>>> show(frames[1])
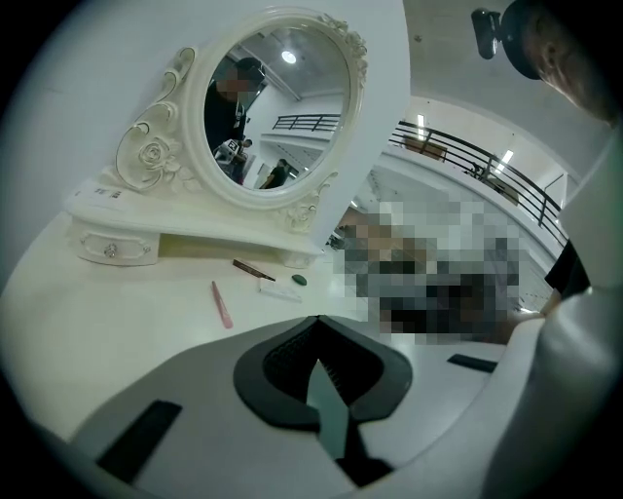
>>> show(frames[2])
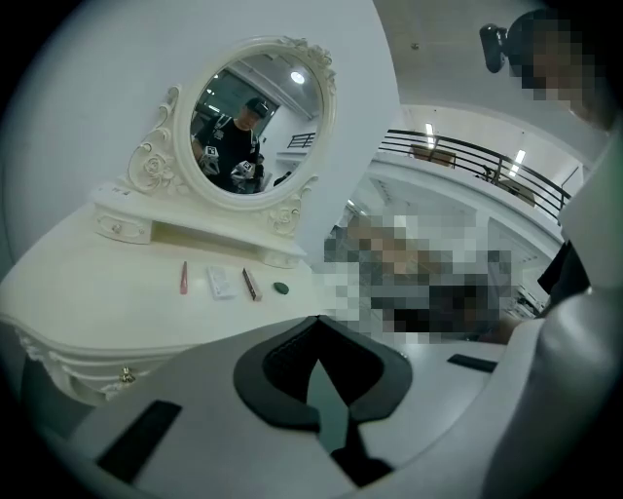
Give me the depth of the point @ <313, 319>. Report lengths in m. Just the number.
0.10
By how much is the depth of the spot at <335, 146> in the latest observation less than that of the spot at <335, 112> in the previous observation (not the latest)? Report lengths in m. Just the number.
2.69
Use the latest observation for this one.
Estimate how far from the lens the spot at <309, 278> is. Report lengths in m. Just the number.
0.66
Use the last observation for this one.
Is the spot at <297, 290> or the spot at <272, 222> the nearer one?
spot at <297, 290>
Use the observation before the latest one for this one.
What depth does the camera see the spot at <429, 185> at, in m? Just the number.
2.01
